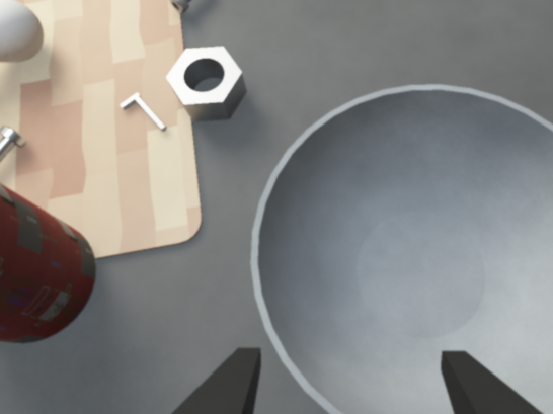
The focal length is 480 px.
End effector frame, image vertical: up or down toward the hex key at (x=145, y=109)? up
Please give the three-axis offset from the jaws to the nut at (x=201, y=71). left: 9 cm / up: 9 cm / forward: 17 cm
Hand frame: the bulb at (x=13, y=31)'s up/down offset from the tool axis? up: 11 cm
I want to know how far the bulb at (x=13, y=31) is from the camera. 29 cm
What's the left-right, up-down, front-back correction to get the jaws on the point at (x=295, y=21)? left: 3 cm / up: 12 cm / forward: 20 cm
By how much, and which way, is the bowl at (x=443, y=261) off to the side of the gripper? right: 5 cm
